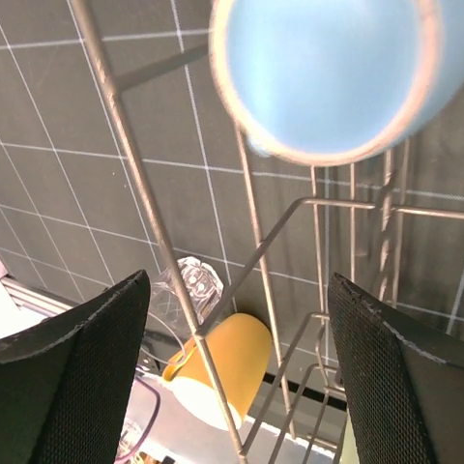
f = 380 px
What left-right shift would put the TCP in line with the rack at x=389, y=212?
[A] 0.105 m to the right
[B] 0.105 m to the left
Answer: A
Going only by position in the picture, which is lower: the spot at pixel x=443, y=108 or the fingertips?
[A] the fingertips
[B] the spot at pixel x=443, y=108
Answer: A
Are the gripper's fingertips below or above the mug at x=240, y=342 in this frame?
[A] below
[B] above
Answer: B
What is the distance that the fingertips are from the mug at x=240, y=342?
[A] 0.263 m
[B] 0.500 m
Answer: A
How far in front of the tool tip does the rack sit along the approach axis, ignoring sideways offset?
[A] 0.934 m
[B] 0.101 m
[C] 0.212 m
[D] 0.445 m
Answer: B
